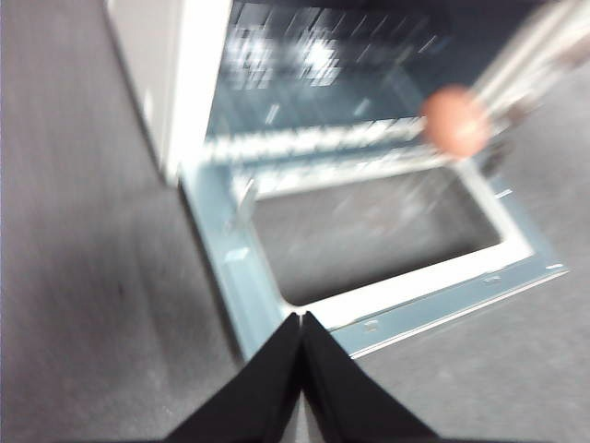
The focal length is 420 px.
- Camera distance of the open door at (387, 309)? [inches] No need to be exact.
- about 11 inches
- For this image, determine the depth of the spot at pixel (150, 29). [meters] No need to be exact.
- about 0.25 meters
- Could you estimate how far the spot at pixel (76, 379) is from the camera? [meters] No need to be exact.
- about 0.24 meters
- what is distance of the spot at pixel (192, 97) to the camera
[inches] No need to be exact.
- about 9 inches
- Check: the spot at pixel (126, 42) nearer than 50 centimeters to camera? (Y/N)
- Y
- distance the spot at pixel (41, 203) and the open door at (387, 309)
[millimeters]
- about 250 millimeters
